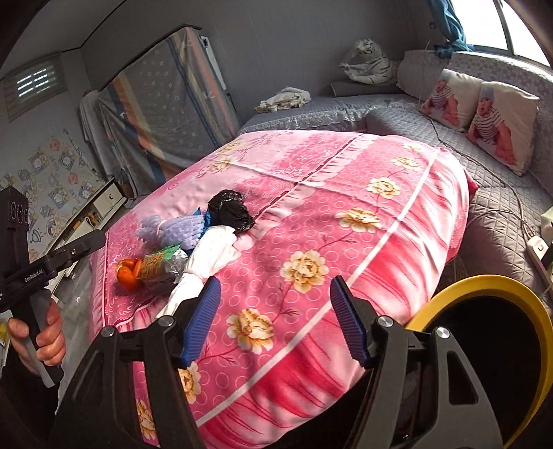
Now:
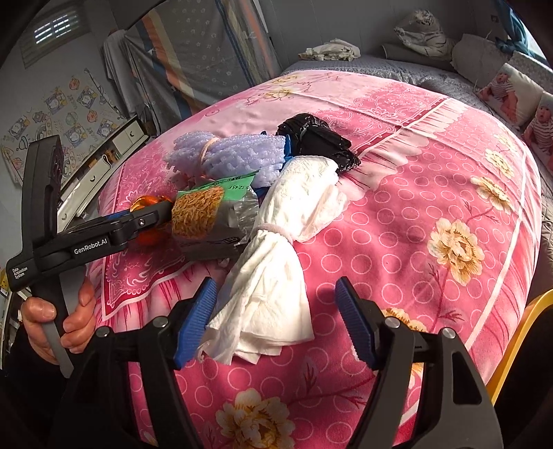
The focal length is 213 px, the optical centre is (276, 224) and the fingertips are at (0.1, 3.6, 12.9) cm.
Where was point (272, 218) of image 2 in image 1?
[190, 266]
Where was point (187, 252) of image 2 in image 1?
[153, 290]
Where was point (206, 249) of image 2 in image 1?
[162, 287]
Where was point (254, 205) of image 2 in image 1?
[185, 259]
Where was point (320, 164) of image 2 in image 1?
[221, 231]
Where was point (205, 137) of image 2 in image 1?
[157, 220]
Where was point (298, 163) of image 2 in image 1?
[209, 232]
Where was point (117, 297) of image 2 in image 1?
[113, 322]
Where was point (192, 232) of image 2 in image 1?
[151, 277]
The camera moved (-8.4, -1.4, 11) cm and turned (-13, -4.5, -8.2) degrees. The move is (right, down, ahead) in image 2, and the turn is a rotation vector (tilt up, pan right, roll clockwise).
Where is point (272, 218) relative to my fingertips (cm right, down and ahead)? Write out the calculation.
In image 1: (190, 266)
Lens distortion: too large to triangulate
Depth by eye: about 13.8 cm
Right of the camera = (x - centre x) * depth / focal length = (272 - 276) * 13.8 / 213 = -0.3 cm
Down from the camera = (y - centre y) * depth / focal length = (218 - 224) * 13.8 / 213 = -0.4 cm
From the fingertips = (right, down, depth) - fingertips = (-0.3, -0.4, 13.8) - (0.1, 3.6, 12.9) = (-0.4, -4.0, 0.9) cm
If I closed now, would that point be between the fingertips? no
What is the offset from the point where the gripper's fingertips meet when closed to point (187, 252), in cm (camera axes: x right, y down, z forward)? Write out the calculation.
In image 1: (153, 290)
Lens distortion: too large to triangulate
Depth by eye: about 15.8 cm
Right of the camera: about -7.1 cm
Down from the camera: about 2.2 cm
From the fingertips = (right, down, depth) - fingertips = (-7.1, 2.2, 15.8) - (0.1, 3.6, 12.9) = (-7.2, -1.4, 2.9) cm
If I closed now, would that point be between the fingertips? no
